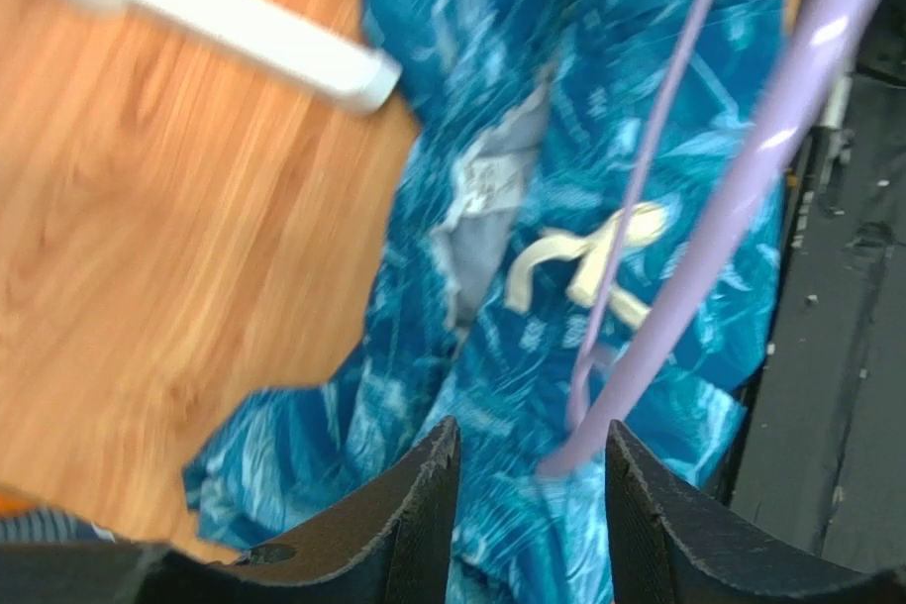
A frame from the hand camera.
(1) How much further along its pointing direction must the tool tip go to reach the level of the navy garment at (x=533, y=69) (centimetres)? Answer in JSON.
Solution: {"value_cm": 24.8}
